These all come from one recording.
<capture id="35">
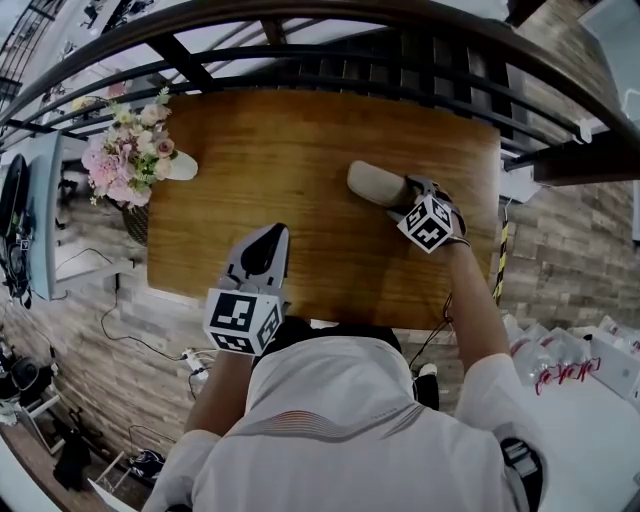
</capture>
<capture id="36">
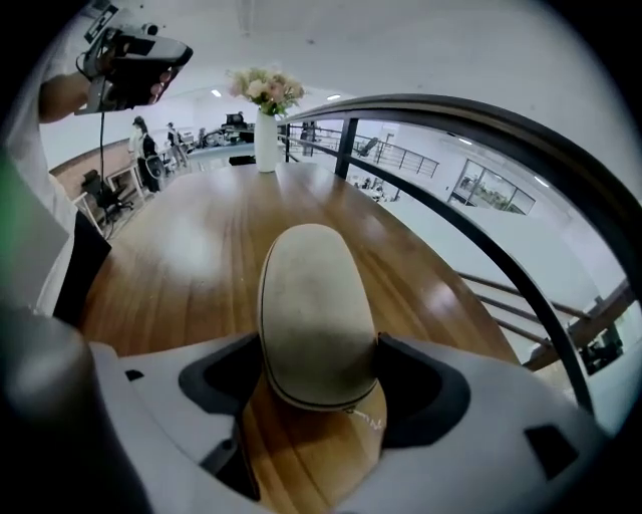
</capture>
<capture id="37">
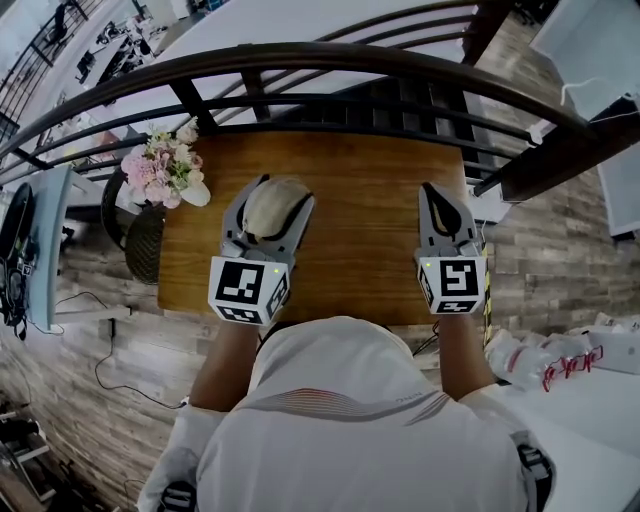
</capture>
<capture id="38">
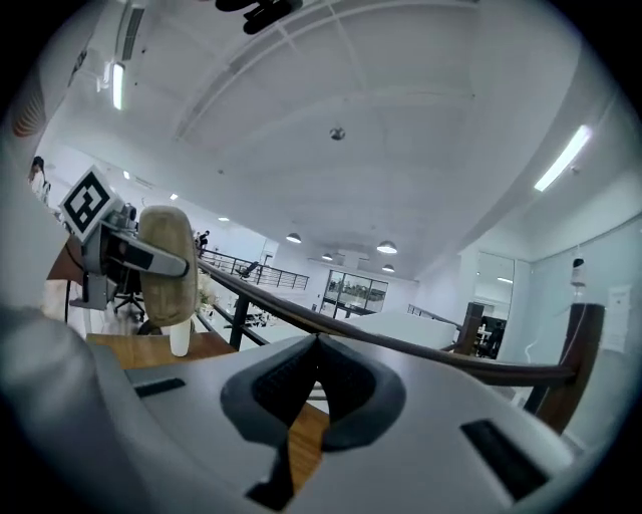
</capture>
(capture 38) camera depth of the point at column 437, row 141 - 1661 millimeters
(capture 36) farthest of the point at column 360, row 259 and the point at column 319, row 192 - the point at column 319, row 192
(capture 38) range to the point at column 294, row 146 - 2659 millimeters
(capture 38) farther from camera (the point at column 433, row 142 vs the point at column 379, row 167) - the point at column 379, row 167
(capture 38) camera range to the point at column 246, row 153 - 2948 millimeters
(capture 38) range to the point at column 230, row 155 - 3029 millimeters
